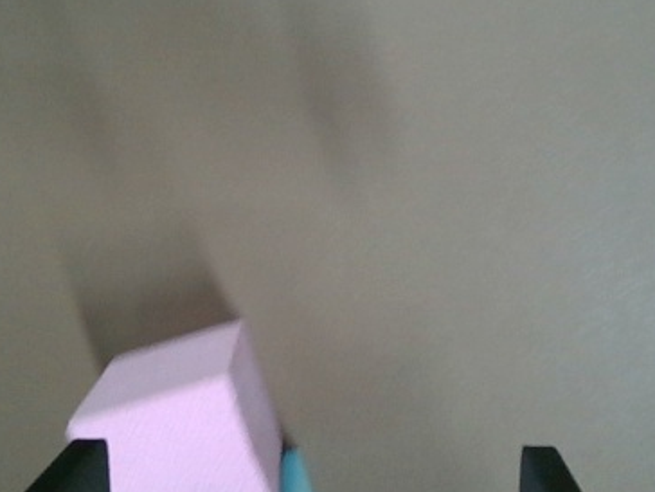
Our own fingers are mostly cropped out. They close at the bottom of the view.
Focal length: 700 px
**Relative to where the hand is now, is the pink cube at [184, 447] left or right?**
left

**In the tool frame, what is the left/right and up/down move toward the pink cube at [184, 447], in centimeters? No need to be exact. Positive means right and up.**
[-5, -3]

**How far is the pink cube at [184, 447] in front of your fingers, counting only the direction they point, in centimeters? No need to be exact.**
8

